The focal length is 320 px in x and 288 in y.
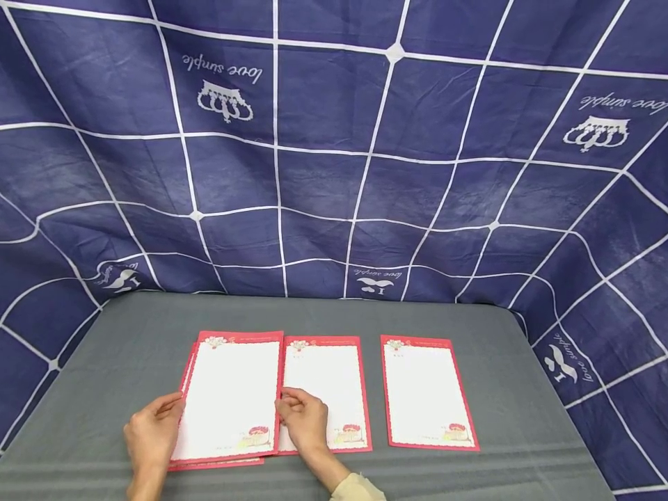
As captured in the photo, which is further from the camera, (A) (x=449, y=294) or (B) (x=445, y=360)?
(A) (x=449, y=294)

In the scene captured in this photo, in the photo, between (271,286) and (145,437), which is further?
(271,286)

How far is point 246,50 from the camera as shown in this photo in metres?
0.412

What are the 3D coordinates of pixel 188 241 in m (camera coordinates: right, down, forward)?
(-0.290, -0.019, 0.652)

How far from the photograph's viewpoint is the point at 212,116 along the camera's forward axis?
50.3cm

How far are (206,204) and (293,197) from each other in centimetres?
15.7

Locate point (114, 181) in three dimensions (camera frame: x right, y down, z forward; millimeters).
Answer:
(-365, -127, 552)

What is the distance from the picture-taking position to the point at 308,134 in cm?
50.1

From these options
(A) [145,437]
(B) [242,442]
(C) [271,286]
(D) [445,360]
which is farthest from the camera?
(C) [271,286]

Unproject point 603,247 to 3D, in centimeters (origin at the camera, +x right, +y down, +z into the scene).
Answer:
(48.8, -0.6, 55.5)

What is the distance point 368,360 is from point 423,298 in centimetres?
25.0

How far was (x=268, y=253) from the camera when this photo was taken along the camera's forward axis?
2.305 feet

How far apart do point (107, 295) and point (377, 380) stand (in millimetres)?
622

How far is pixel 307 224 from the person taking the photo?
0.661 meters

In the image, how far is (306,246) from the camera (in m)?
0.721

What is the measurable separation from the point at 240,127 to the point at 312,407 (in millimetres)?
511

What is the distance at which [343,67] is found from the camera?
1.398ft

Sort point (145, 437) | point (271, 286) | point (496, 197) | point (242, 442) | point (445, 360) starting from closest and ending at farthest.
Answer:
point (145, 437) < point (242, 442) < point (496, 197) < point (445, 360) < point (271, 286)

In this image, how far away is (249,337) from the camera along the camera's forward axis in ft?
2.263

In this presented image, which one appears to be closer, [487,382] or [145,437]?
[145,437]

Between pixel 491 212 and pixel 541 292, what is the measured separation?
29.7cm

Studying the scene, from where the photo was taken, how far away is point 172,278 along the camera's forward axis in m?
0.774

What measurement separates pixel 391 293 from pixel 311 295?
0.208m
